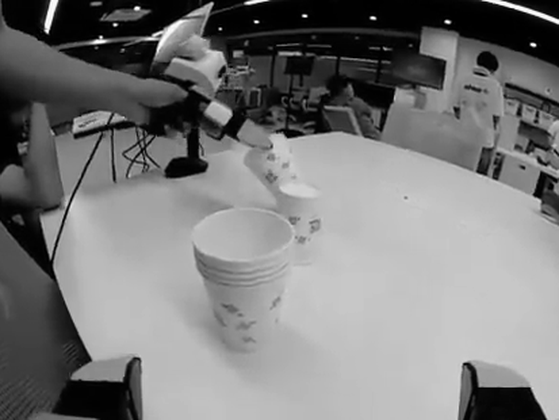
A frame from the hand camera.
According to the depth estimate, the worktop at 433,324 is 0.25 meters from the camera.
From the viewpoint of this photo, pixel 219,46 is 5.12 meters away.
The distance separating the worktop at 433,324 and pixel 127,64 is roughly 6.56 meters.
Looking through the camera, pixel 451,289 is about 0.31 meters away.
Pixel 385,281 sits 0.32 meters from the camera.
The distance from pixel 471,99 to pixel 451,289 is 2.20 meters.
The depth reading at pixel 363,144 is 1.08 meters.
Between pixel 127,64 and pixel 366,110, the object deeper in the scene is pixel 127,64.
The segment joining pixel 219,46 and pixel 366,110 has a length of 4.52 meters.
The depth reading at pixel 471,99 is 1.77 meters.
